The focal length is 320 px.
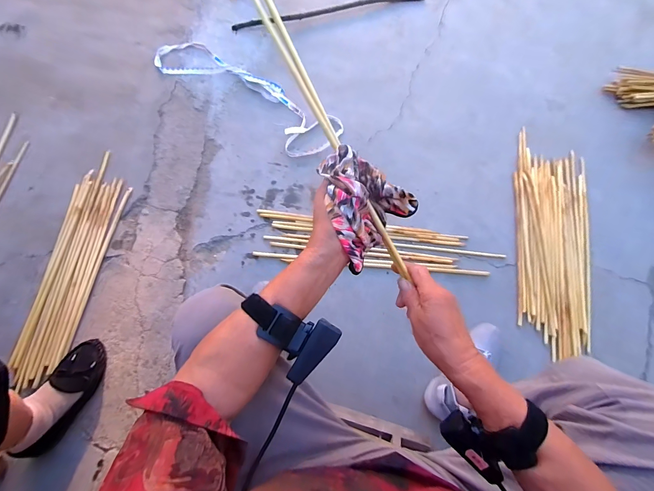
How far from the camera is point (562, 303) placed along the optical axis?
74.4cm

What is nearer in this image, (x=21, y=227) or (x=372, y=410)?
(x=372, y=410)

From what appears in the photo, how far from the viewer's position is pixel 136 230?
0.83 meters

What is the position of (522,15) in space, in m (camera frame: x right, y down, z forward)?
(0.651, -0.763, 1.054)

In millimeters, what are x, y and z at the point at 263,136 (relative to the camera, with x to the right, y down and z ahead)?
(-181, -309, 902)

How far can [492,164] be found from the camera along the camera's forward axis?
34.94 inches

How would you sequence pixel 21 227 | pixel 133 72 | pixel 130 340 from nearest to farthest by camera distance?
1. pixel 130 340
2. pixel 21 227
3. pixel 133 72

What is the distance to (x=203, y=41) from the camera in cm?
100.0

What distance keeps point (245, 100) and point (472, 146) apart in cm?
67.6

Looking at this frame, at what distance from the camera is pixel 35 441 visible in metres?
0.62

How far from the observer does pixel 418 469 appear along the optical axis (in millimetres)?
369

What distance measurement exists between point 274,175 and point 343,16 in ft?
1.98

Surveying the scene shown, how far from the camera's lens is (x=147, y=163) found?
0.89 meters

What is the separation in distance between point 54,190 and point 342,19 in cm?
99.7

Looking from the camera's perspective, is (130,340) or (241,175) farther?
(241,175)

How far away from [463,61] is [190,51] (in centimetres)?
85.9

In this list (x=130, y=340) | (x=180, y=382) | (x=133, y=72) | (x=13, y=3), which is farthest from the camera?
(x=13, y=3)

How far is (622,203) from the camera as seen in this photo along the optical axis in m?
0.87

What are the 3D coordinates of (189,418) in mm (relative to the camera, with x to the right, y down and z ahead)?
(-115, 144, 265)

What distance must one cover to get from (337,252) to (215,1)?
1.11 metres

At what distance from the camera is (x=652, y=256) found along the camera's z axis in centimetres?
78.4

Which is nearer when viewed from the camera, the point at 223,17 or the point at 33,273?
the point at 33,273

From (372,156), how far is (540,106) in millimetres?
516
